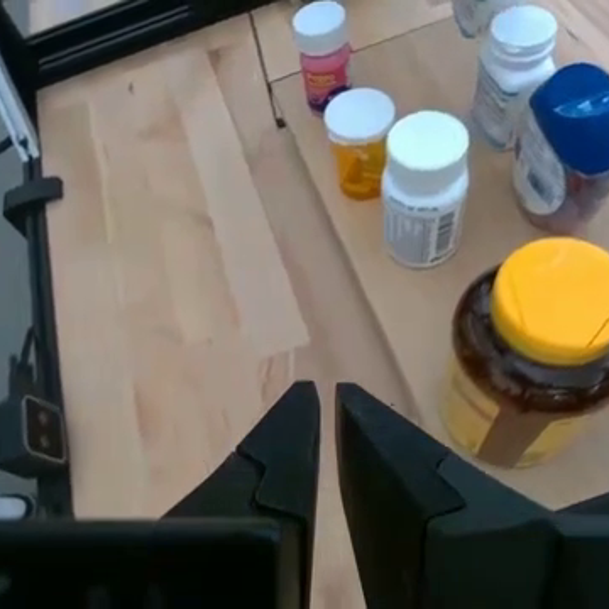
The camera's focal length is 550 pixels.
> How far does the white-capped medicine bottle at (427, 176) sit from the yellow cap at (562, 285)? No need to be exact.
~0.11 meters
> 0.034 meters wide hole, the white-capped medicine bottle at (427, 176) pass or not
No
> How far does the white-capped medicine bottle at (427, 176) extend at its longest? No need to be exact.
~0.09 meters
